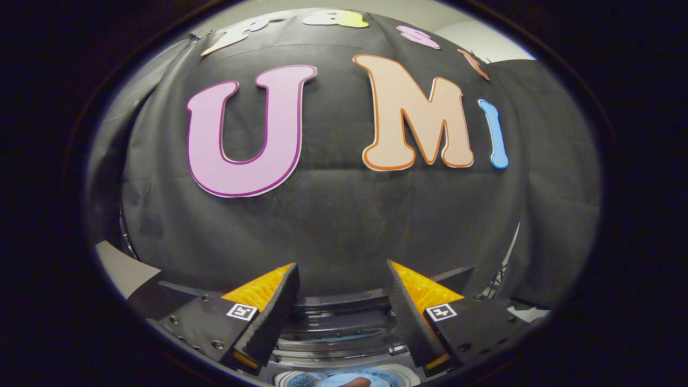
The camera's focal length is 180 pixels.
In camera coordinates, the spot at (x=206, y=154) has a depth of 0.255 metres.
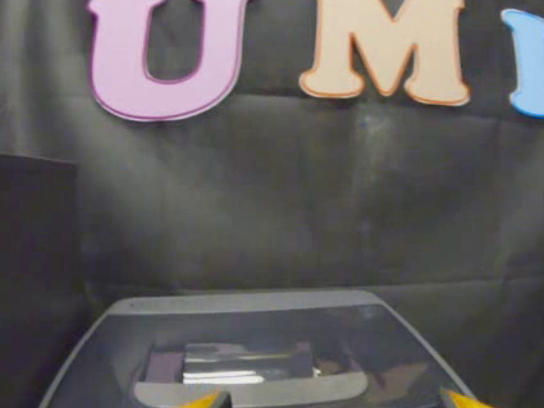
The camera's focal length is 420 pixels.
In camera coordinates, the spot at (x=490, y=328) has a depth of 0.757 metres.
